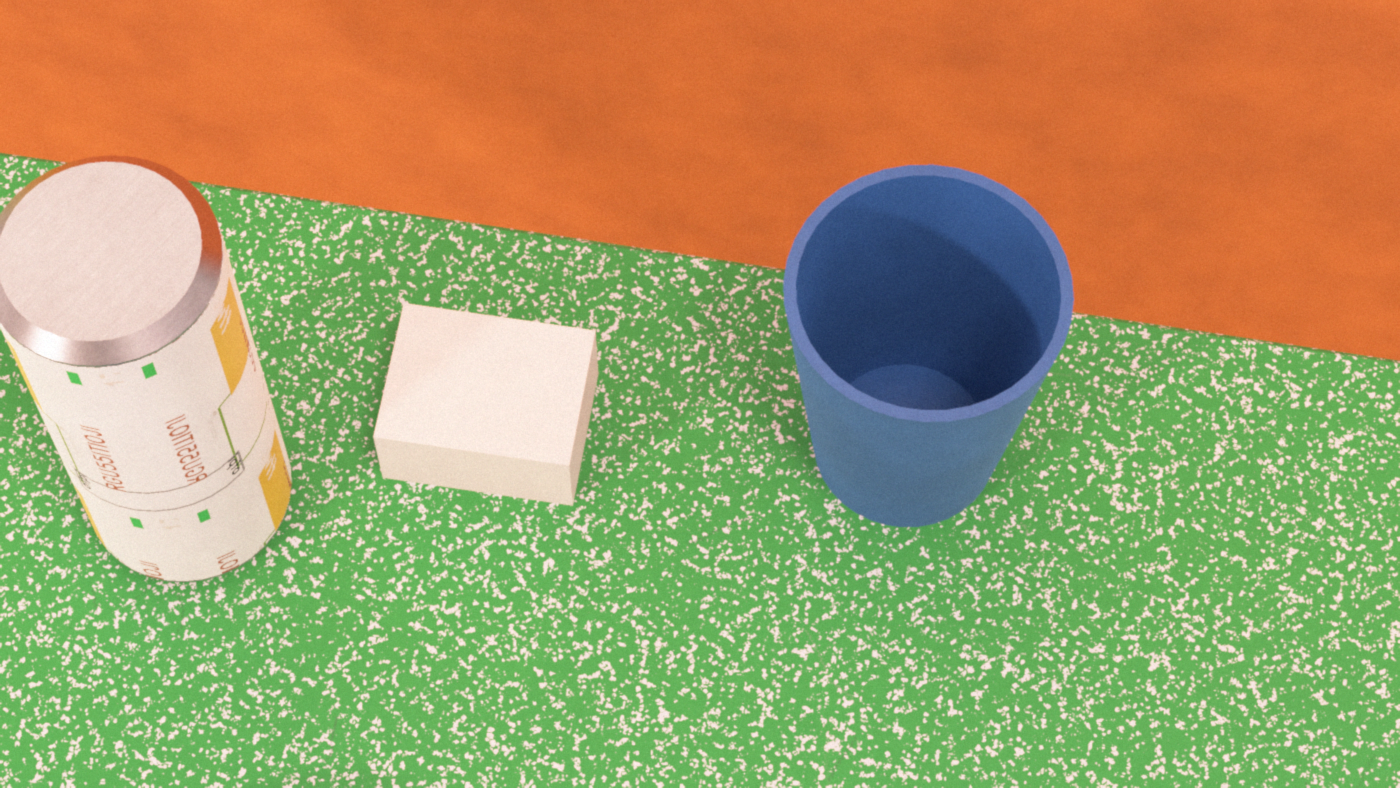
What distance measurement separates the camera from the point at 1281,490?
0.78m

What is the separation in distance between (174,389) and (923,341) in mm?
209

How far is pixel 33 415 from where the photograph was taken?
0.79 meters

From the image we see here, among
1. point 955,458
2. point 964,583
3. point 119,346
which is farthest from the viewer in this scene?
point 964,583

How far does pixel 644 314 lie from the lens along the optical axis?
0.80 meters

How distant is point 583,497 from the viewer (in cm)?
77.7

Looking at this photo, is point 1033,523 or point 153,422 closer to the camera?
point 153,422

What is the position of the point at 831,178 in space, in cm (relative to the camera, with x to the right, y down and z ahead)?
(5.2, -8.5, 117.2)

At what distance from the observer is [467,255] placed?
0.81 metres

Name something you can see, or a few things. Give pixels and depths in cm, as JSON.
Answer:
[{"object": "block", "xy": [487, 404], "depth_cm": 76.0}]

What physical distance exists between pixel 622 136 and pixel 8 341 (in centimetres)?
53.0

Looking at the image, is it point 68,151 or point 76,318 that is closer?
point 76,318

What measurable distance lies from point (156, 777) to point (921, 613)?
0.20m

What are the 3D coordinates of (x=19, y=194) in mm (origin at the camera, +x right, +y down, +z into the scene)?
(-152, -45, 665)

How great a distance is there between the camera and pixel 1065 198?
1.16 meters

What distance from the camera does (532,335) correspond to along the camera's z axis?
0.77m

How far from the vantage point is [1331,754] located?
0.75 m

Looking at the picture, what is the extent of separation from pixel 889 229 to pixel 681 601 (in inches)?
4.37
